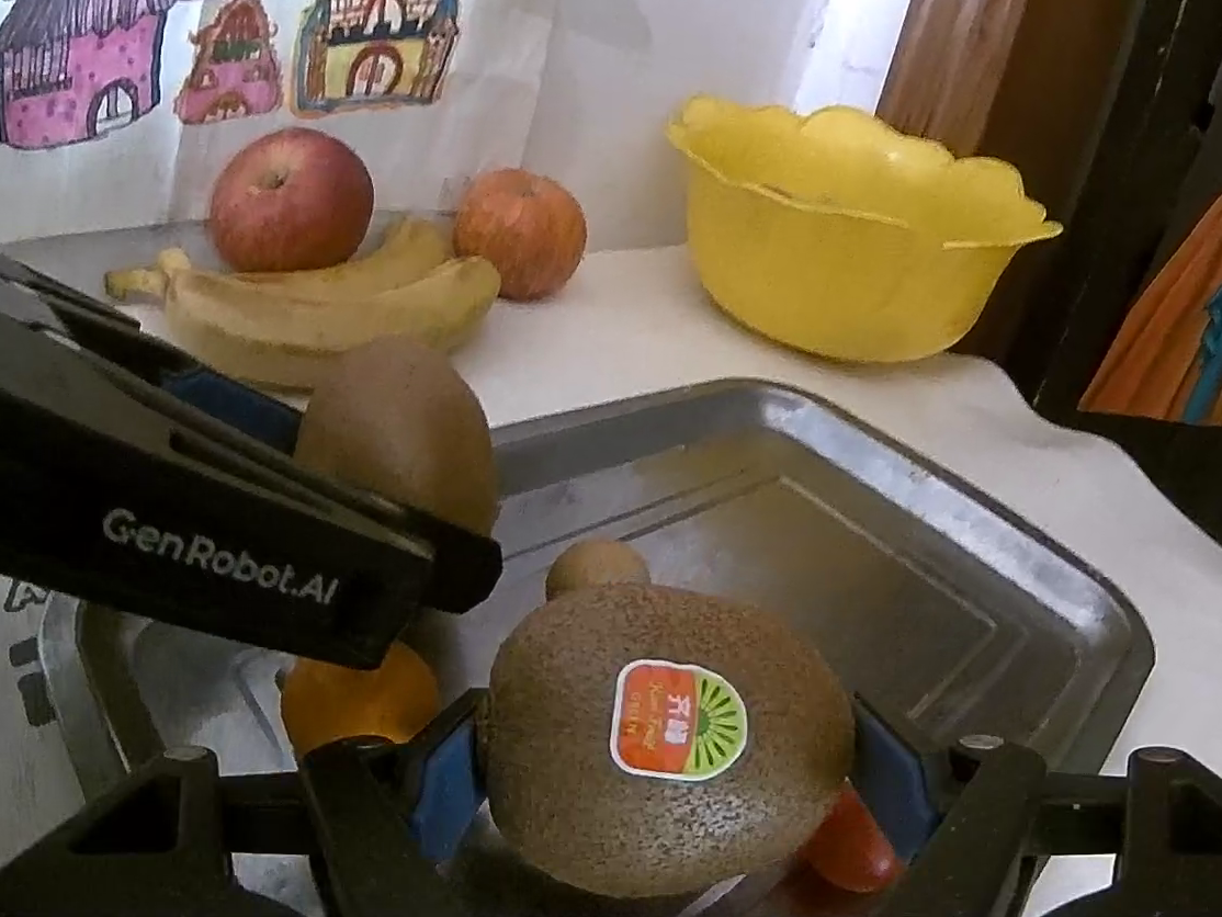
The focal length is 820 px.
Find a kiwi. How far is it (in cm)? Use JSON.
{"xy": [771, 735], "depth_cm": 11.3}
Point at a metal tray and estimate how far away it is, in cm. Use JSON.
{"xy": [953, 615], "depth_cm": 26.1}
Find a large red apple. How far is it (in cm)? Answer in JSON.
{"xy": [290, 205], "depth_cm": 28.2}
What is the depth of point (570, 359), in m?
0.350
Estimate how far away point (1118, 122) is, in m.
0.575
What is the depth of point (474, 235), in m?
0.362
